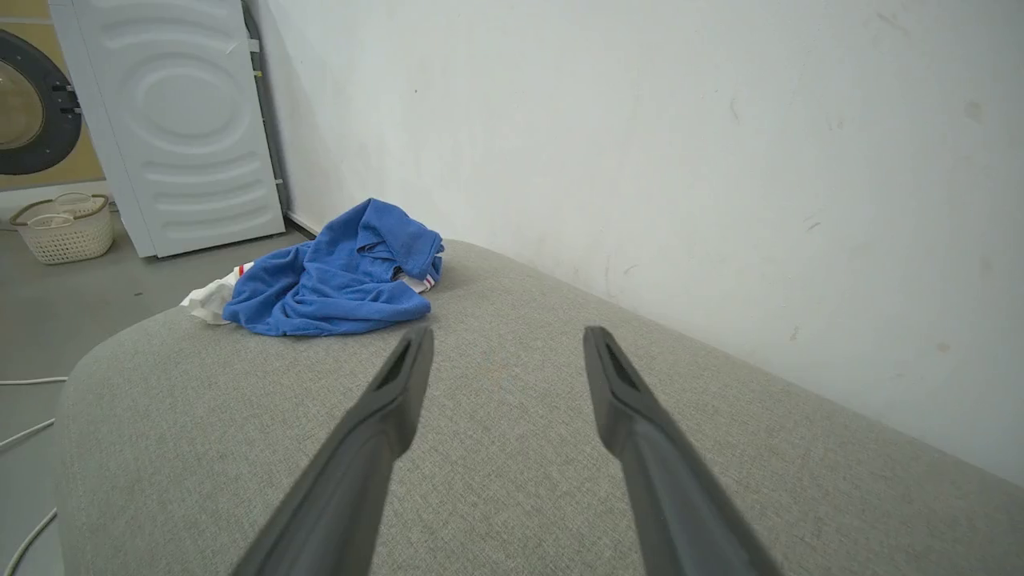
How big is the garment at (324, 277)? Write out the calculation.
Actual span ≈ 22.3 cm
Edge pixels: (226, 303), (443, 246)
Span in pixels = √((443 - 226)² + (303 - 246)²) = 224 px
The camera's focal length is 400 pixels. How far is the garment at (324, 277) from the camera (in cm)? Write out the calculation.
Depth = focal length · actual span / span in pixels = 400 · 22.3 / 224 = 39.8 cm
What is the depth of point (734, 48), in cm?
42.6
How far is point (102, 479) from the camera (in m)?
0.257
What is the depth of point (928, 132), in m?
0.337
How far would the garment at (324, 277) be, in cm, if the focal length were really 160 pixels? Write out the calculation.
Depth = focal length · actual span / span in pixels = 160 · 22.3 / 224 = 15.9 cm
